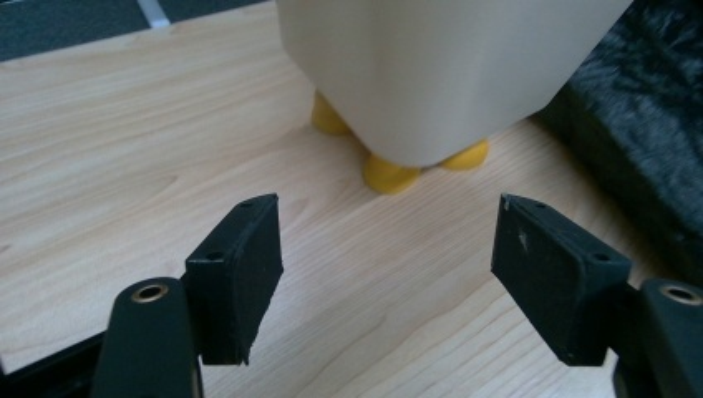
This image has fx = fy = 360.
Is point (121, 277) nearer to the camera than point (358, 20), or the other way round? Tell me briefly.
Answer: Of point (358, 20) and point (121, 277), the lower depth value goes to point (358, 20).
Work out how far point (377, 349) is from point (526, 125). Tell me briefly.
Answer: Point (526, 125) lies at a distance from point (377, 349) of about 23.4 centimeters.
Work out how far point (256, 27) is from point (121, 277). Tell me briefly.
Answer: Point (121, 277) lies at a distance from point (256, 27) of about 26.1 centimeters.
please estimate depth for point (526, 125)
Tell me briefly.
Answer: The z-distance from the camera to point (526, 125) is 31.6 centimeters.
